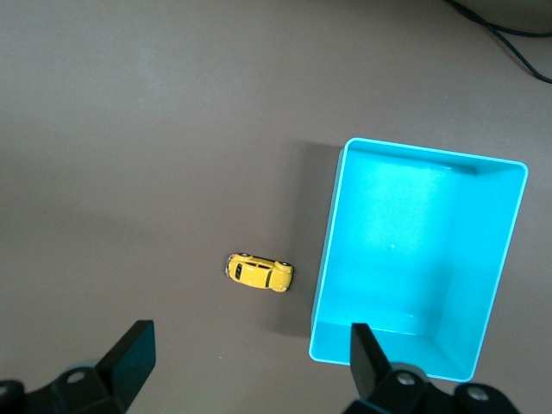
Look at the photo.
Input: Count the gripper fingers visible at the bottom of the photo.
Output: Two gripper fingers.
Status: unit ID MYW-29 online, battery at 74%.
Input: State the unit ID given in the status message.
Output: MYW-29
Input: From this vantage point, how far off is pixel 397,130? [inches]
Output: 20.6 inches
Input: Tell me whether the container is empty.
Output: Yes, the container is empty.
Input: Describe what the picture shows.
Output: A small yellow toy car sits beside an empty bright blue bin on a plain grey surface, with black gripper fingers at the bottom edge and a black cable in the top right corner.
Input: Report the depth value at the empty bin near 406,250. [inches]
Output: 21.8 inches
